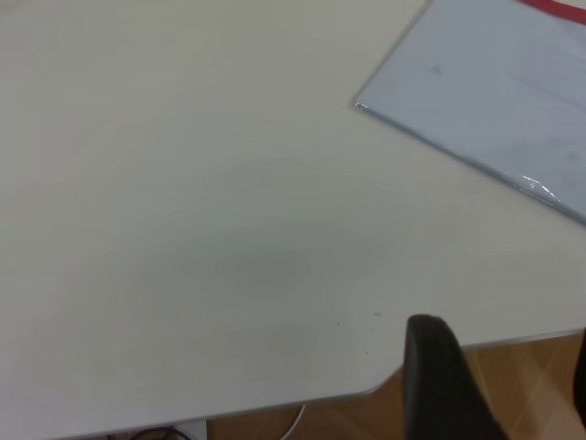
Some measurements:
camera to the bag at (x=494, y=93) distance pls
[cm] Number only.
57.0
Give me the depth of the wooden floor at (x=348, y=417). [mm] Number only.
1207
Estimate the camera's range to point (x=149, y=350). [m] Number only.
0.459
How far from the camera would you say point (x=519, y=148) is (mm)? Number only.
543
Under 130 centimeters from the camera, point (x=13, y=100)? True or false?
true
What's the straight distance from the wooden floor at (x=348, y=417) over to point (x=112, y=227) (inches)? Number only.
33.8
